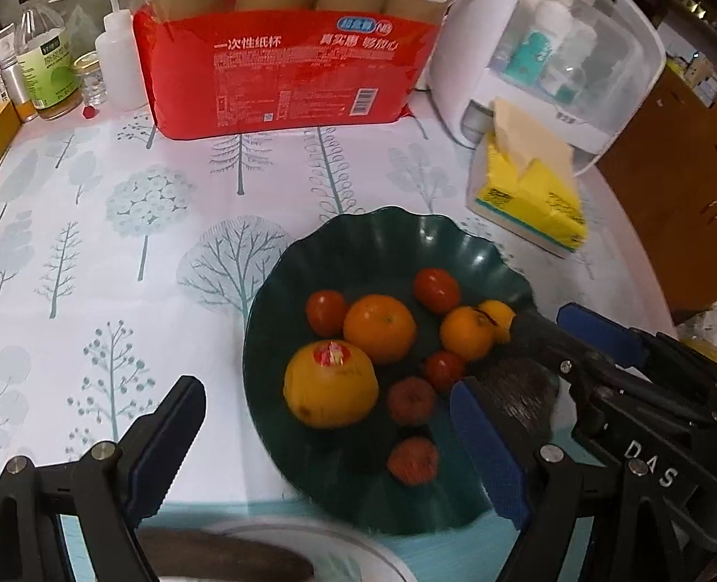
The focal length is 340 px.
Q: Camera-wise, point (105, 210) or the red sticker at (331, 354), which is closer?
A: the red sticker at (331, 354)
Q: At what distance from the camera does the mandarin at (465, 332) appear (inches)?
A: 9.0 inches
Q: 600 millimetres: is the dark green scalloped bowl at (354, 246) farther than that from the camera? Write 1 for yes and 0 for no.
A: 0
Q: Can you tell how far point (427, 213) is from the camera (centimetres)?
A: 32.0 centimetres
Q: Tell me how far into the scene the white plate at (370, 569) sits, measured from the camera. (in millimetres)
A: 174 millimetres
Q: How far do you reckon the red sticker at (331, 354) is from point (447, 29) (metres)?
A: 0.404 metres
